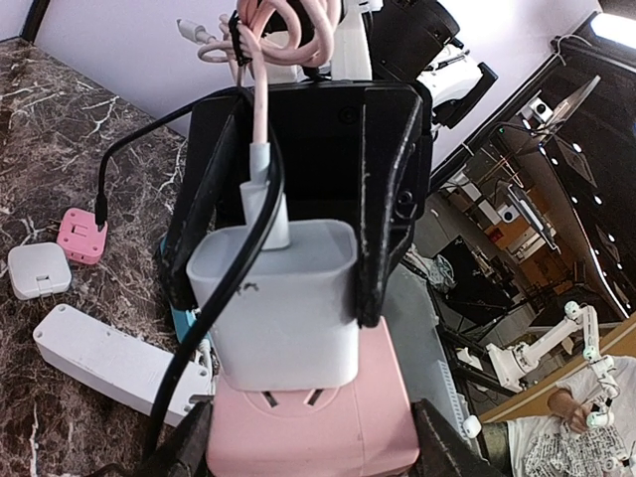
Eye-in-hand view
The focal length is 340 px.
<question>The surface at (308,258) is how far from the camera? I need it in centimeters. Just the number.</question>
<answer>7.9</answer>
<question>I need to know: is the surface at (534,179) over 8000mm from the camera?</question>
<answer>nope</answer>
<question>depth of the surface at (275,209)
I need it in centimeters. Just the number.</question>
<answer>8.0</answer>
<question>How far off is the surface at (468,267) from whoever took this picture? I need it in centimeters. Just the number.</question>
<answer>334.6</answer>
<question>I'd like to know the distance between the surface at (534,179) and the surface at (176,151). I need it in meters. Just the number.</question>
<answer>5.019</answer>
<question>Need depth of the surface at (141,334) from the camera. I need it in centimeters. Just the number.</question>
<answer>32.3</answer>
